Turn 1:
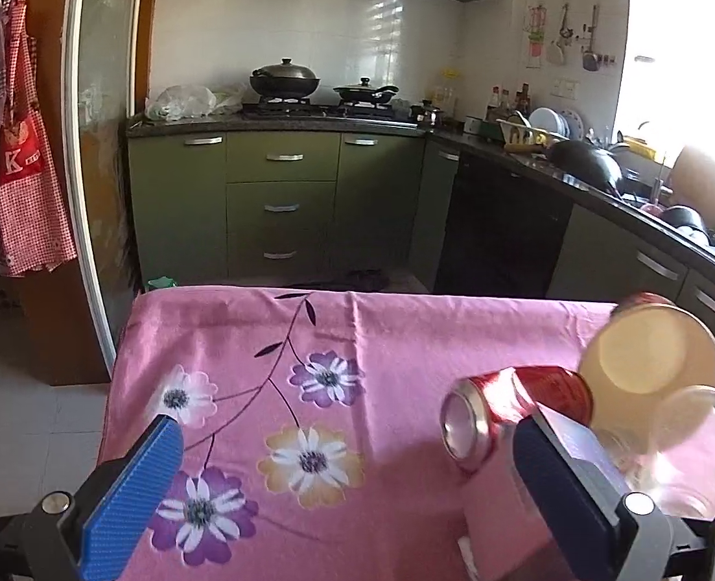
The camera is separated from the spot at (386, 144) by 1.65 m.
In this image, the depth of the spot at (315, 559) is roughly 0.19 m.
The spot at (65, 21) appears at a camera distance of 0.59 m.
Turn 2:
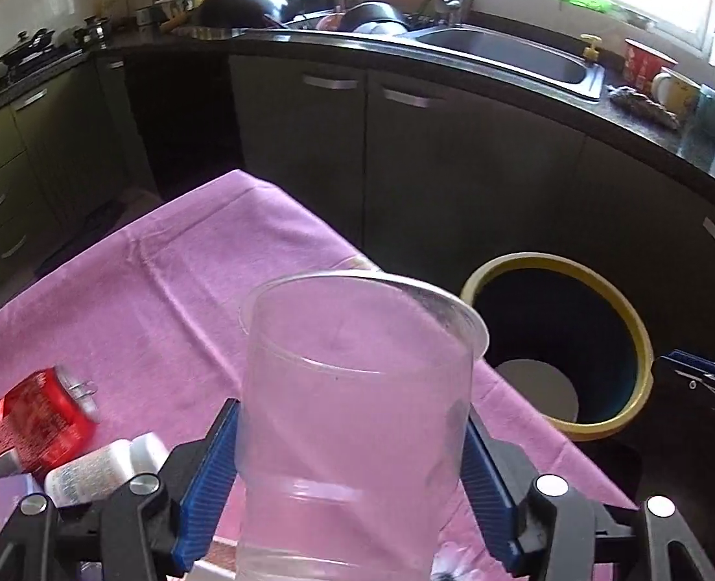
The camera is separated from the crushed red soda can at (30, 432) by 0.18 m.
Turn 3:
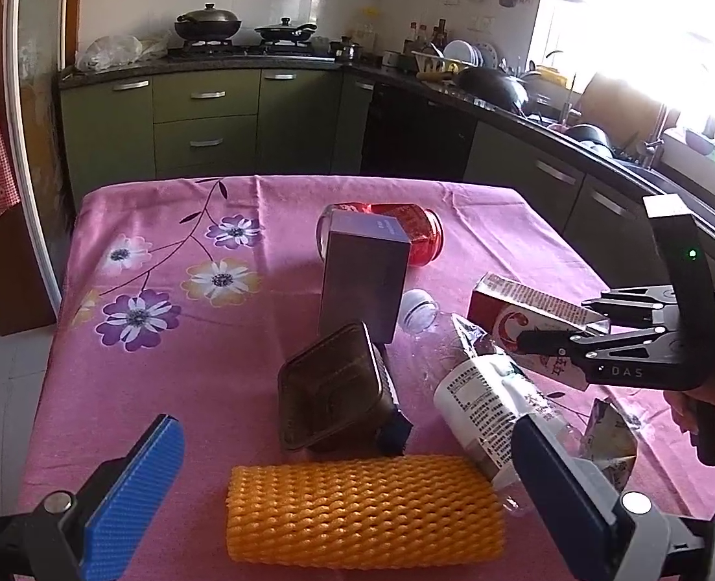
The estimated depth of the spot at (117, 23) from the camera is 1.38 m.
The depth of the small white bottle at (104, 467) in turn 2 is 0.18 m.
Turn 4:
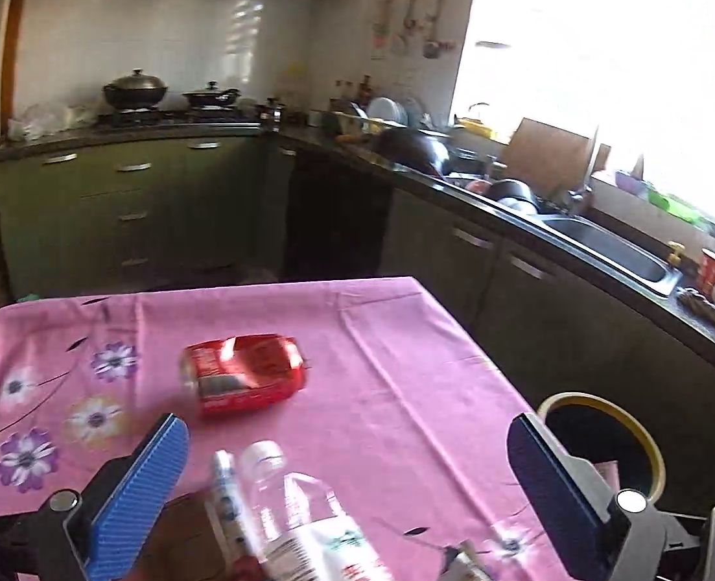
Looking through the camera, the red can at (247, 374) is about 0.34 m away.
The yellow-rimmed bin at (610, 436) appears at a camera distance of 0.51 m.
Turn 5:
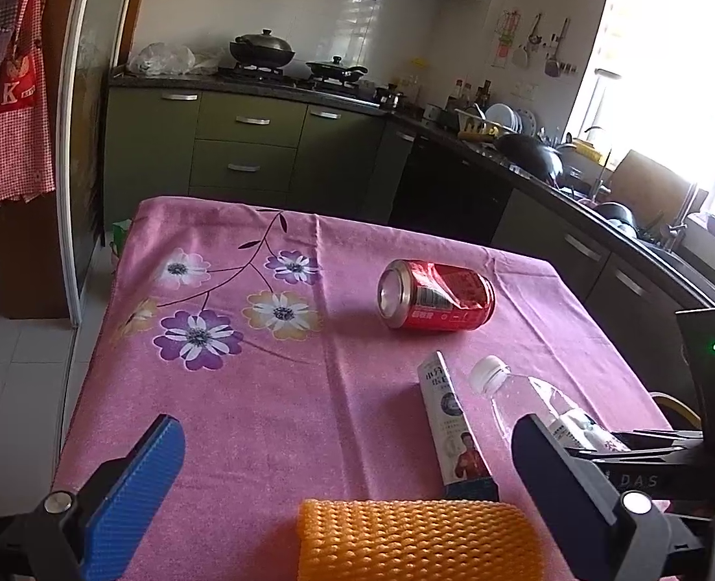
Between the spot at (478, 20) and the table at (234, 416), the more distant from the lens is the spot at (478, 20).
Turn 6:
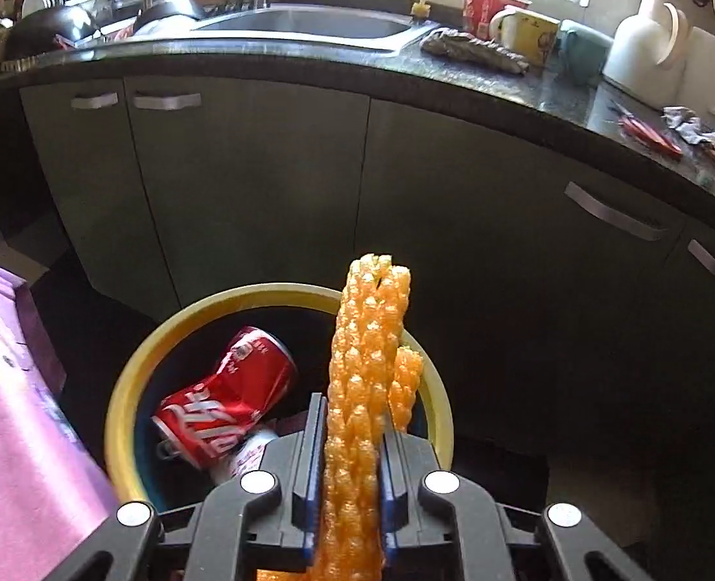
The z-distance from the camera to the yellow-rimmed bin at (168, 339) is 0.27 m.
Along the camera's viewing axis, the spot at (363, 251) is 0.56 m out.
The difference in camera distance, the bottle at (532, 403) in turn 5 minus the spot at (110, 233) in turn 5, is -1.30 m.
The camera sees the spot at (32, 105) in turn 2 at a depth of 1.01 m.
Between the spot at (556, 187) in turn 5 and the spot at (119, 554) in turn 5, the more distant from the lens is the spot at (556, 187) in turn 5.
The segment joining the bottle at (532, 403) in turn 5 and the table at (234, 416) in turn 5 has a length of 0.20 m.
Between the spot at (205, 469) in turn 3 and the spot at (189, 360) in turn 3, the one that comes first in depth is the spot at (205, 469) in turn 3.
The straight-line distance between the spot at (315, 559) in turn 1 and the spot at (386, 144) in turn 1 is 1.66 m.
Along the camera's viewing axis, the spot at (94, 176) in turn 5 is 1.33 m out.
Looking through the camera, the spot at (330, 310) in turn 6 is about 0.32 m away.
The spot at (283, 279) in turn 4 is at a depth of 1.82 m.
